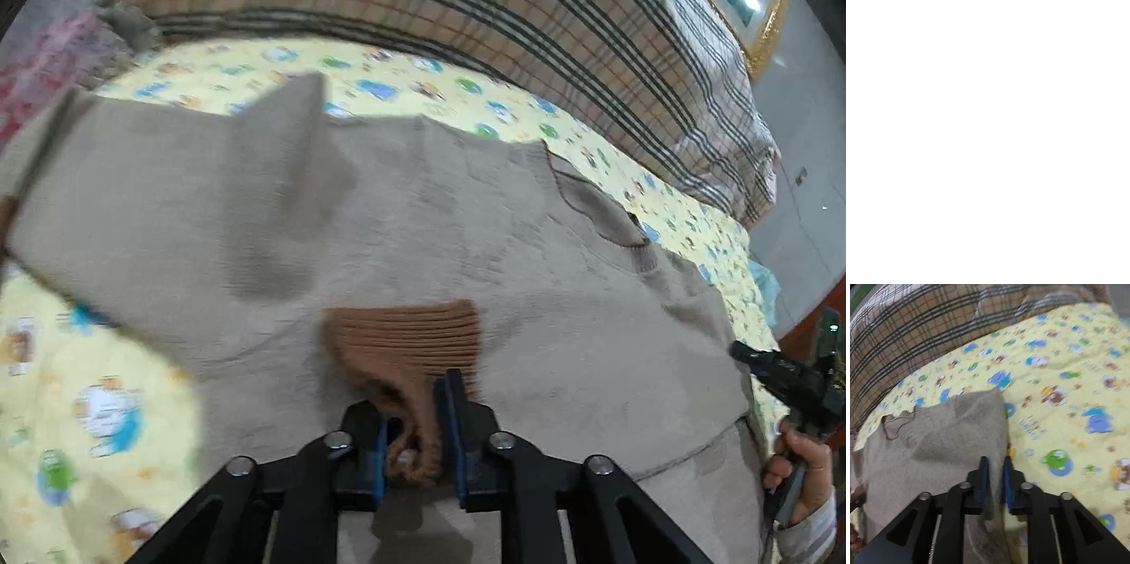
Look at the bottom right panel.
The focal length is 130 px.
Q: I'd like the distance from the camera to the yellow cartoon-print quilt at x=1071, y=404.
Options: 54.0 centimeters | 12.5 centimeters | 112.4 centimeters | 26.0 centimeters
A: 12.5 centimeters
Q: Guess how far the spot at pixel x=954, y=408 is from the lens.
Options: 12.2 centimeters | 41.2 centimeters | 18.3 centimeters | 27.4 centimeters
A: 18.3 centimeters
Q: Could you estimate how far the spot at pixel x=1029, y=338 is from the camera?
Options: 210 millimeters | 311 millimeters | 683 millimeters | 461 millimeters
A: 210 millimeters
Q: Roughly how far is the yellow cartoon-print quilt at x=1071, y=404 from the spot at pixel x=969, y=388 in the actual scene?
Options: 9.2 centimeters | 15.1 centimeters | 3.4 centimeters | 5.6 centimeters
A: 15.1 centimeters
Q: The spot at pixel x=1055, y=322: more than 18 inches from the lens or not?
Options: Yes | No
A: No
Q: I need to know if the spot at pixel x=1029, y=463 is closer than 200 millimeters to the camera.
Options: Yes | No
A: Yes
